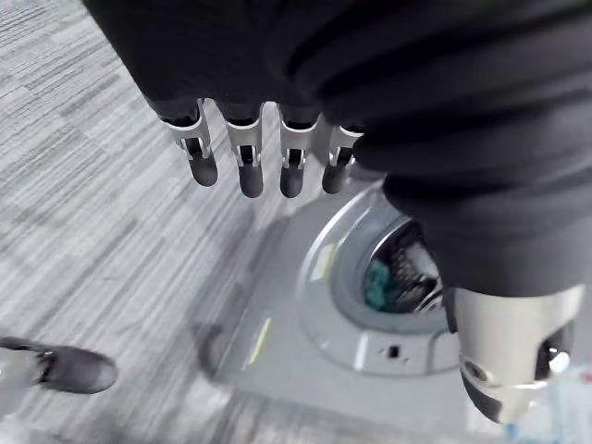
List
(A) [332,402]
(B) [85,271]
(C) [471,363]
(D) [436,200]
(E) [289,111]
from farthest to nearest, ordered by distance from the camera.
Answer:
1. (B) [85,271]
2. (A) [332,402]
3. (C) [471,363]
4. (E) [289,111]
5. (D) [436,200]

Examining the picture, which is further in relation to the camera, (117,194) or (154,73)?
(117,194)

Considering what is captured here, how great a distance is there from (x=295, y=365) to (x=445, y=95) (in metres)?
0.469

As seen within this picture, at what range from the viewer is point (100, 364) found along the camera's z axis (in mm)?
489

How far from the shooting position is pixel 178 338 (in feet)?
1.910

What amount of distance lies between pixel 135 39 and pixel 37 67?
746 millimetres

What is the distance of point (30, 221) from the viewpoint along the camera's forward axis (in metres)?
0.482

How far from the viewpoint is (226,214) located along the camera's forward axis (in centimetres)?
73.4

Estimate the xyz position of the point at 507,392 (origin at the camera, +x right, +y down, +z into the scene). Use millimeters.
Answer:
(119, 94, 162)

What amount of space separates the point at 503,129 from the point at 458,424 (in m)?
0.311

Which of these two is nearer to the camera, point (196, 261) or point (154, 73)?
point (154, 73)

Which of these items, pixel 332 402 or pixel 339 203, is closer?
pixel 332 402

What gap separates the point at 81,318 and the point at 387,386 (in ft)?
1.678

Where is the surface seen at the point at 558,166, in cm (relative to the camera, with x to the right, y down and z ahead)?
(6.2, -1.6, 6.8)

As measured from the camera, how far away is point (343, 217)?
26.17 inches

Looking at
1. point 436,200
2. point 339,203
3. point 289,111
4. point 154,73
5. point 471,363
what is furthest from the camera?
point 339,203

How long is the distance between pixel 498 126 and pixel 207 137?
0.119 meters

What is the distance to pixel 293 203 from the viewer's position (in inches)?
34.86

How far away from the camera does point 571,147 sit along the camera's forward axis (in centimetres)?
6.6

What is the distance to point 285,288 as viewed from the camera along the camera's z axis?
637mm

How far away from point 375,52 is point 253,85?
0.095 ft

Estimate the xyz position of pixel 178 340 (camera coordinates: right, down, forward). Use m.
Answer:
(-0.258, 0.226, 0.580)

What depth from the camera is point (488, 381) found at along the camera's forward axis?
0.526 feet
